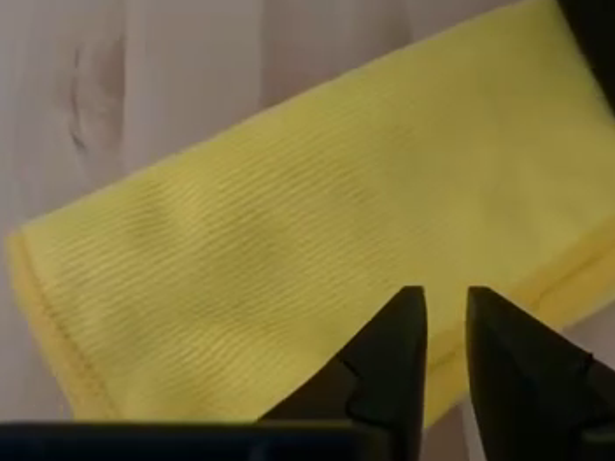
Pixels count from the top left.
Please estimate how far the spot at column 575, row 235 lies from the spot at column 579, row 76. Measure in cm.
4.9 cm.

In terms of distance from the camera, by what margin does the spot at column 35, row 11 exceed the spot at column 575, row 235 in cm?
4.6 cm.

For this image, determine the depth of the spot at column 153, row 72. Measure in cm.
18.6 cm.

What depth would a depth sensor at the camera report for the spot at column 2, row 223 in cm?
17.4 cm.

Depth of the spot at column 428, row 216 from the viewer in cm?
15.1 cm.

